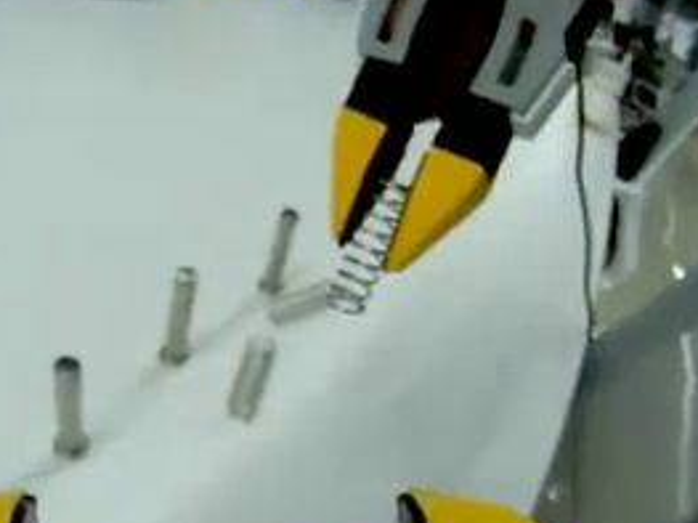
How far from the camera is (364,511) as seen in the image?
0.256m

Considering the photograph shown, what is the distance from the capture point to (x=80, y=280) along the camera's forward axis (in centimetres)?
31.8

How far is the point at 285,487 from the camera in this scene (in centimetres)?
25.3

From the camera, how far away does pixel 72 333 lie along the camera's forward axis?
0.928ft

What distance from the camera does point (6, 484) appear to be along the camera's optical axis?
19.9 centimetres

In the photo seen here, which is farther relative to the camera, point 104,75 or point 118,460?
point 104,75

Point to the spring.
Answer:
[359,269]

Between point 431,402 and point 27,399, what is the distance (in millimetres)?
225

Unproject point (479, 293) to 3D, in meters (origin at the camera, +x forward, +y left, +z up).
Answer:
(0.444, -0.105, -0.026)

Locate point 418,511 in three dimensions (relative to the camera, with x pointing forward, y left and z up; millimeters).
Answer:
(105, -16, -49)

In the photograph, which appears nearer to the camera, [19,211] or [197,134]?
[19,211]

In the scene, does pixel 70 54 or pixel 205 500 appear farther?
pixel 70 54

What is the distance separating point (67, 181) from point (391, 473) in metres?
0.322

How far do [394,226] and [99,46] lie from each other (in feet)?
2.181

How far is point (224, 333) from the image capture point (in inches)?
12.75

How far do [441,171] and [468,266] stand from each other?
0.296m

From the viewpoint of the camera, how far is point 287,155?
549 mm

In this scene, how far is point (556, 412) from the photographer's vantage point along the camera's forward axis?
355mm
